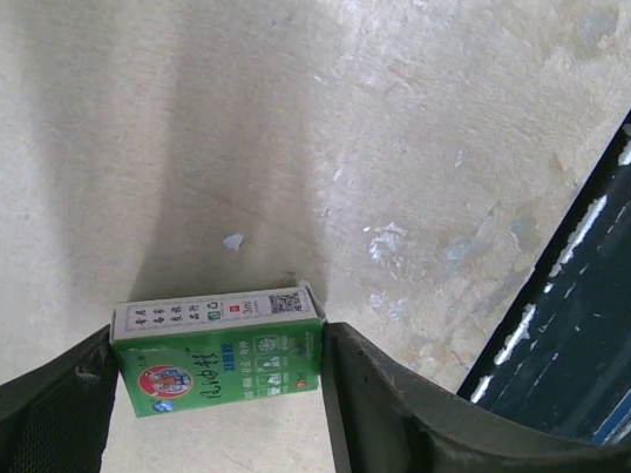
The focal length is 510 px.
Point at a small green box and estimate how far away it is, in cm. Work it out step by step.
Position in the image: (212, 350)
Edges: (118, 361), (320, 340)
Apparent span = √((320 - 118)² + (361 - 340)²) = 203 px
True span ≈ 5.5 cm
Distance = focal length × true span / apparent span = 510 × 5.5 / 203 = 13.8 cm
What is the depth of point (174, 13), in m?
0.116
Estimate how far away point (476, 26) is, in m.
0.124
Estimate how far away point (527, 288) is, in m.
0.167
